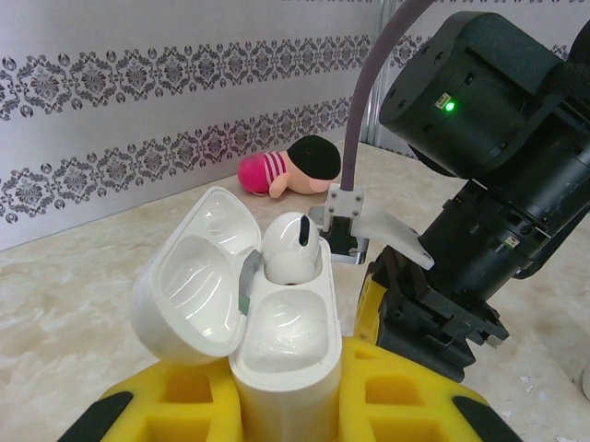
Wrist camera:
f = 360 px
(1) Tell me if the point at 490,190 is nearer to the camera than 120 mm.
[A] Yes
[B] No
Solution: B
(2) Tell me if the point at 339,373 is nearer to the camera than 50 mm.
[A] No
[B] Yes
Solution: A
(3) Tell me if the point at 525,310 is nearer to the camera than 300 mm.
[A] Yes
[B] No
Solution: B
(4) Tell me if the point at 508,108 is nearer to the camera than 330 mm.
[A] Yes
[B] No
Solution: A
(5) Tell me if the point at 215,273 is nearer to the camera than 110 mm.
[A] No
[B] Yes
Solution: B
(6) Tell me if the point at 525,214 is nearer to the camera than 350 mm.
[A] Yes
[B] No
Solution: A
